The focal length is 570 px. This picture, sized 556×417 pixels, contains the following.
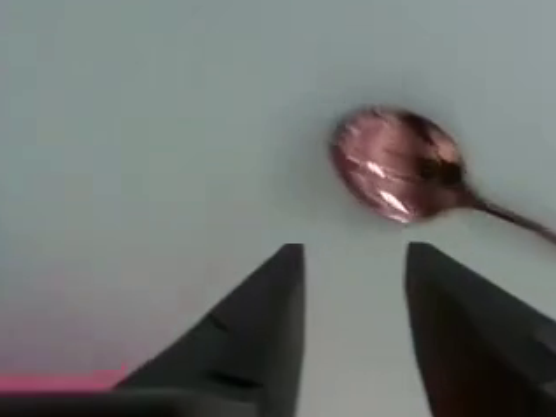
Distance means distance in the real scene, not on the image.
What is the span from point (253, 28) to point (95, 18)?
0.225ft

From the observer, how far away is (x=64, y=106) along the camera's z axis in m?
0.25

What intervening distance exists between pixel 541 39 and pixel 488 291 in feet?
0.53

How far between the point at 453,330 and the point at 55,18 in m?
0.23

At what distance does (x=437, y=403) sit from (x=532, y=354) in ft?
0.10

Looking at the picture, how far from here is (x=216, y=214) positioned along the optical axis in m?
0.23

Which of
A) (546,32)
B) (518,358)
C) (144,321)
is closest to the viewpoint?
(518,358)

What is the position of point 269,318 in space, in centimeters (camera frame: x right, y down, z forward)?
(-0.1, 1.4, 7.5)

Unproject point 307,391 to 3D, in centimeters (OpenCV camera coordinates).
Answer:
(1.2, 7.2, 23.0)

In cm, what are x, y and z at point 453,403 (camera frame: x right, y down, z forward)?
(2.6, 2.9, 8.3)

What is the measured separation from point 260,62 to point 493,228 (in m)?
0.11

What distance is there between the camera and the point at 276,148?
22.9cm

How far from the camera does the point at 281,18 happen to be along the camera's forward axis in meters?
0.23

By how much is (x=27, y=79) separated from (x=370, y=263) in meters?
0.17

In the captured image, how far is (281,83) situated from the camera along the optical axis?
228 mm

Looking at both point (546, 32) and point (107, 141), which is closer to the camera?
point (546, 32)

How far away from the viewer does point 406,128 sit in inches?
8.38

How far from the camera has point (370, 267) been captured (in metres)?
0.22

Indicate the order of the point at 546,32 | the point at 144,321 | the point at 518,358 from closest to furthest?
the point at 518,358, the point at 546,32, the point at 144,321

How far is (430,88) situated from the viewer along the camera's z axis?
0.22 meters

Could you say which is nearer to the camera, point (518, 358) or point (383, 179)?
point (518, 358)

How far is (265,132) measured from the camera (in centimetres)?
23.0

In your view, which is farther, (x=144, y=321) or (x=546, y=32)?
(x=144, y=321)
